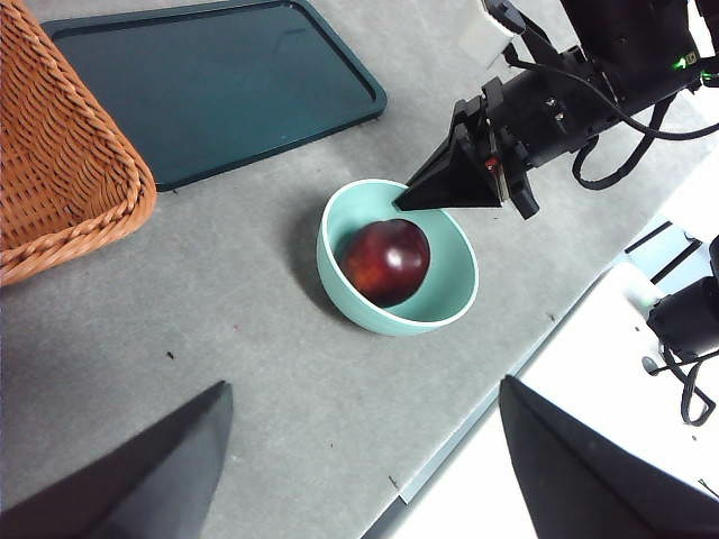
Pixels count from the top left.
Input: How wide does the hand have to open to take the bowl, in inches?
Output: 4.6 inches
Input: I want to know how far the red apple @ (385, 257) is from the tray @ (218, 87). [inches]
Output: 8.5 inches
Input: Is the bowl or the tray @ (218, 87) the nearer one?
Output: the bowl
